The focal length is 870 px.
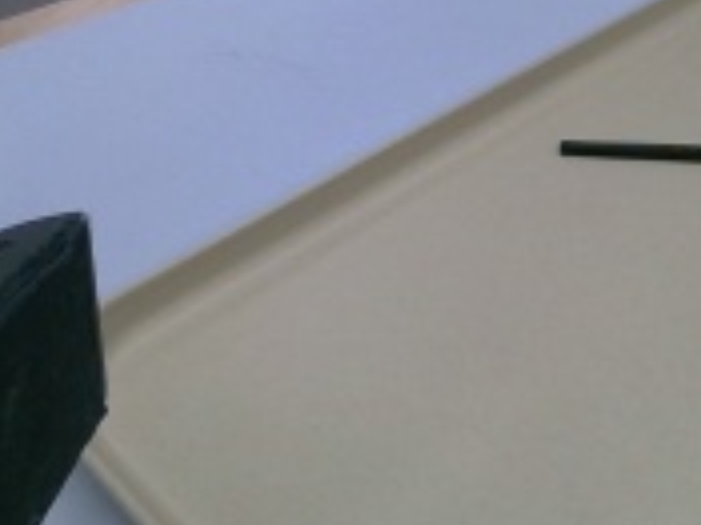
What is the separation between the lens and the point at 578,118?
31.1 centimetres

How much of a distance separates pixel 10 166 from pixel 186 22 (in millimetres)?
136

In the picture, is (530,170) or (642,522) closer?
(642,522)

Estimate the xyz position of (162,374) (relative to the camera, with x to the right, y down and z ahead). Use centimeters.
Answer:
(-4.8, 2.8, 22.7)

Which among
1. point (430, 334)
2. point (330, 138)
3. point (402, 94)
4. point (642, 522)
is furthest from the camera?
point (402, 94)

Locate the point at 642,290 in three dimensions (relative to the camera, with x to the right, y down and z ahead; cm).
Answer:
(8.0, 0.7, 23.5)

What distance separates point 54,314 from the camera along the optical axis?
0.085 m

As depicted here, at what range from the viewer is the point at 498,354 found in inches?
8.69

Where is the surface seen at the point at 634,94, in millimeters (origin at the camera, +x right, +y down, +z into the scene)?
(108, -64, 322)

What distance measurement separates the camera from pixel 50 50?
1.338 ft

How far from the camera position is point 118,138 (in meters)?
0.333

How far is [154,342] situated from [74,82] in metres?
0.186

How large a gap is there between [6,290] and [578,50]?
0.977 feet

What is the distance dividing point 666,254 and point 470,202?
0.062m

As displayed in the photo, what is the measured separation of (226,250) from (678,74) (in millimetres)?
194

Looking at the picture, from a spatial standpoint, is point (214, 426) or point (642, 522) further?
point (214, 426)

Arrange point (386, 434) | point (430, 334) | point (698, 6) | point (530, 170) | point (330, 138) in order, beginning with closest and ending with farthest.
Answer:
point (386, 434) < point (430, 334) < point (530, 170) < point (330, 138) < point (698, 6)

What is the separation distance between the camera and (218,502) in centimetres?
19.4

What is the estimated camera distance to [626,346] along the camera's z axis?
0.219 m

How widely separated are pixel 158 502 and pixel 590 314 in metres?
0.117

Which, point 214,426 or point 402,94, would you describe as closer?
point 214,426

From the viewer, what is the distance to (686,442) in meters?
0.194

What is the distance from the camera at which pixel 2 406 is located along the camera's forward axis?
77mm
